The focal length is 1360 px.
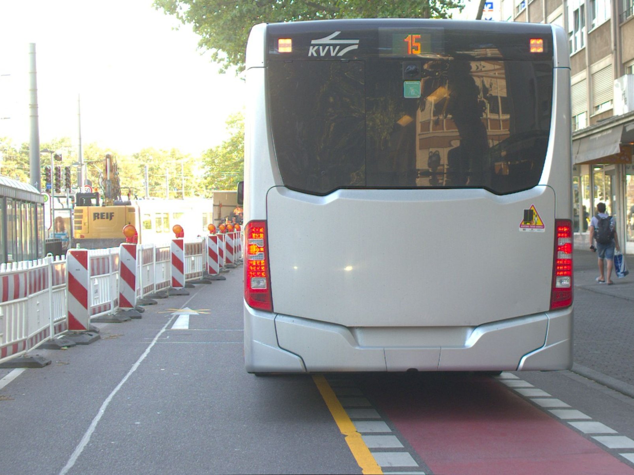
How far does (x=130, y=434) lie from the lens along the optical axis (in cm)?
973

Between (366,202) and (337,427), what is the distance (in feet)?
5.48

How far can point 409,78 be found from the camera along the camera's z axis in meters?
9.82

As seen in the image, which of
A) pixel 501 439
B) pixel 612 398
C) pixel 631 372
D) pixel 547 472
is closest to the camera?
pixel 547 472

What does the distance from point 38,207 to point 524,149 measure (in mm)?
36052

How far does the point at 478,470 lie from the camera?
329 inches

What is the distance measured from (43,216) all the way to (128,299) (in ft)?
82.2

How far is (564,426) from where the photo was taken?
1029cm

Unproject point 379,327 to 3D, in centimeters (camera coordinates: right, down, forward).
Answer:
(46, 65, 983)

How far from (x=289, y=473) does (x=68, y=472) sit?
1351 millimetres

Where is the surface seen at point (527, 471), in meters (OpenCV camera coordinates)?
(1.29, 1.43, 8.34)

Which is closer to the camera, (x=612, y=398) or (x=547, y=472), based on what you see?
(x=547, y=472)

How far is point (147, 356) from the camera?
15.5 meters

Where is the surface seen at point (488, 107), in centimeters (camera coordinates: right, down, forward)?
(125, -94, 986)

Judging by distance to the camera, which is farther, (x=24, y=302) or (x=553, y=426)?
(x=24, y=302)

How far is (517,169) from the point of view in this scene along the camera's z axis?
9.86 metres

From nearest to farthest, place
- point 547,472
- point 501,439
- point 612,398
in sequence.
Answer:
1. point 547,472
2. point 501,439
3. point 612,398

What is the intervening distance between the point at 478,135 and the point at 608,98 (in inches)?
1414

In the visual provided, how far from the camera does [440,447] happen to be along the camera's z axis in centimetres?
931

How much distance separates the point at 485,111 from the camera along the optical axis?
390 inches

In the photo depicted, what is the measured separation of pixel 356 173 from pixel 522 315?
1.59 meters

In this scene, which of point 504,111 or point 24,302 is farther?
point 24,302

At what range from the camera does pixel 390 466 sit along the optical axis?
8.60 metres
